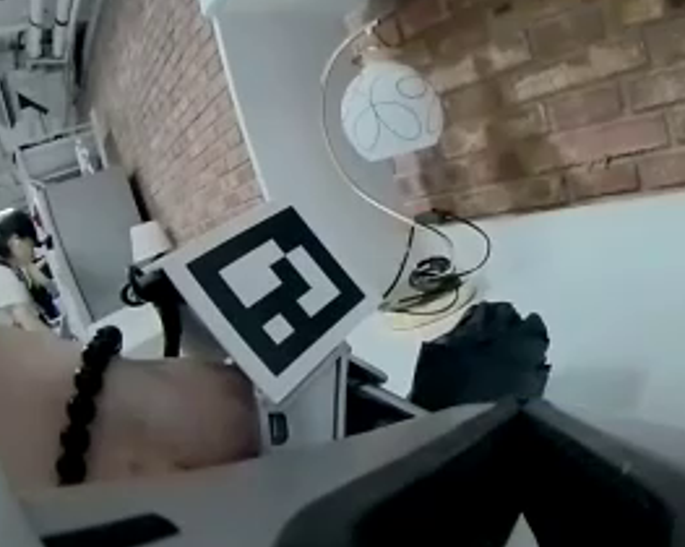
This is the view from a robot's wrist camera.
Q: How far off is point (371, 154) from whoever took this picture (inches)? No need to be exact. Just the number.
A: 20
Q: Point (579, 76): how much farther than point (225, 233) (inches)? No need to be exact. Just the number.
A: 12
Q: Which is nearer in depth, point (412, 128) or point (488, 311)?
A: point (488, 311)
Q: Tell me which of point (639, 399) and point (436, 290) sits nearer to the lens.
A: point (639, 399)
